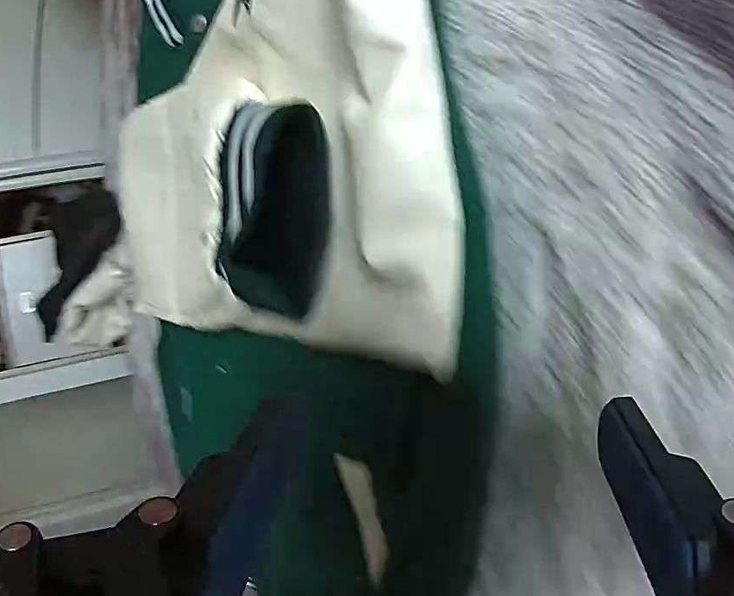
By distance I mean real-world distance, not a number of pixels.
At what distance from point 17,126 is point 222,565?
5.685ft

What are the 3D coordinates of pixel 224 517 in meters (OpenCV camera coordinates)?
(-0.024, 0.035, 0.079)

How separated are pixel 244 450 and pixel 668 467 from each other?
0.078m

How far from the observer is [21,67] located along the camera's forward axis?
1.309m

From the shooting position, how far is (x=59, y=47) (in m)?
1.365

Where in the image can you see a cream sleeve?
[356,43]

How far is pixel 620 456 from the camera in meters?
0.094

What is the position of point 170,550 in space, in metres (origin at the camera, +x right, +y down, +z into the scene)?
(-0.032, 0.039, 0.072)

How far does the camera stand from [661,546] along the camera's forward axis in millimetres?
69

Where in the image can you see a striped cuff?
(270,207)

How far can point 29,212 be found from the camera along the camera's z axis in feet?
4.949

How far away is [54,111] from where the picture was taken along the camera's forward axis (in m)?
1.382

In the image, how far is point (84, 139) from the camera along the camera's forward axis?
143.8 centimetres

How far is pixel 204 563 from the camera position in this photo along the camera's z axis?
2.76 inches
